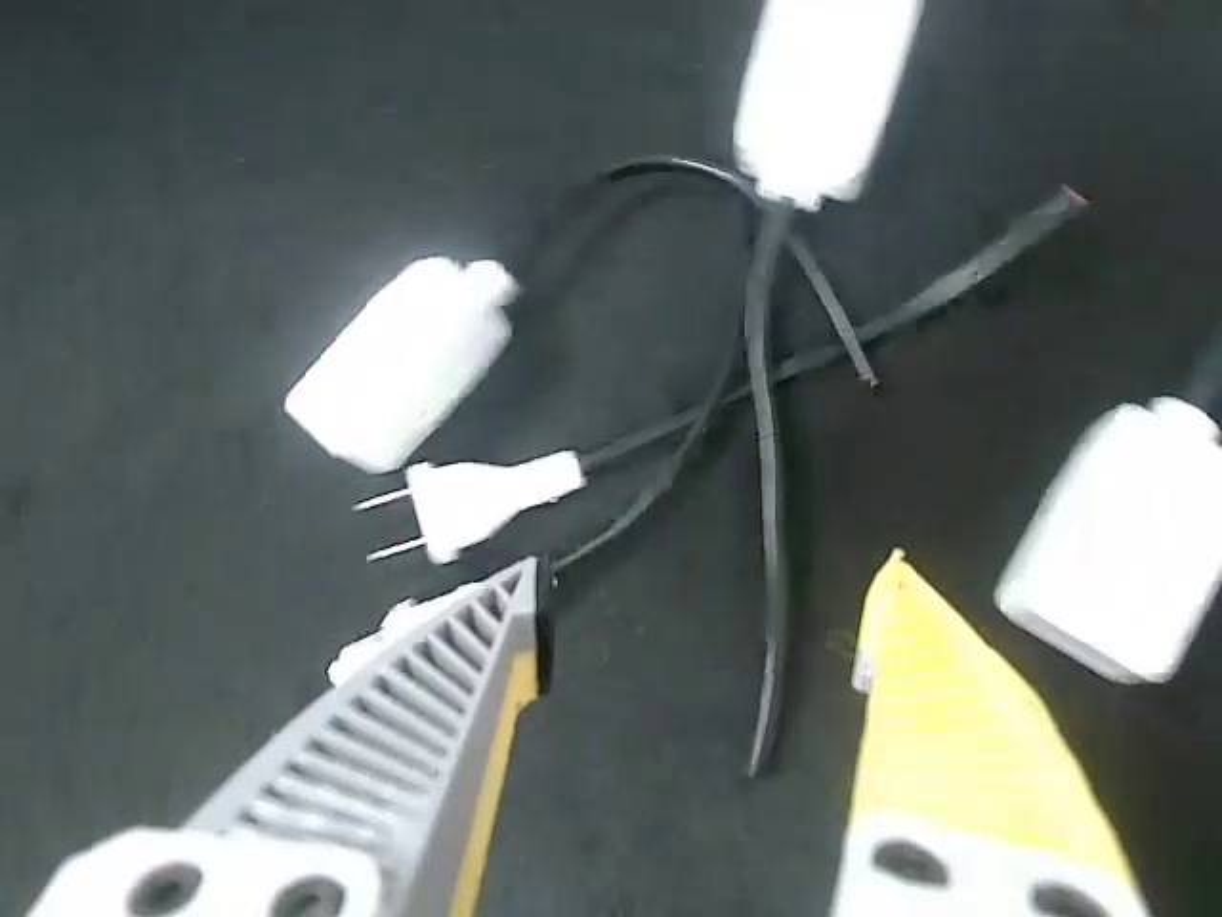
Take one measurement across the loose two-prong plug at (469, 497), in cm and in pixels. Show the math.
Actual size ≈ 1.9 cm
Edge pixels: (467, 463), (473, 543)
Size in pixels = √((473 − 467)² + (543 − 463)²) = 80 px
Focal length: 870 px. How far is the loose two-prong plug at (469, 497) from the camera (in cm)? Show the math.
Depth = focal length × actual size ÷ size in pixels = 870 × 1.9 ÷ 80 = 20.7 cm
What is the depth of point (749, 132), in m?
0.211
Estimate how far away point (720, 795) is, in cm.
19.2
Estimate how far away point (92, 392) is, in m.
0.237
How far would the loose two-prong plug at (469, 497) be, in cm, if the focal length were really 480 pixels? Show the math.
Depth = focal length × actual size ÷ size in pixels = 480 × 1.9 ÷ 80 = 11.4 cm
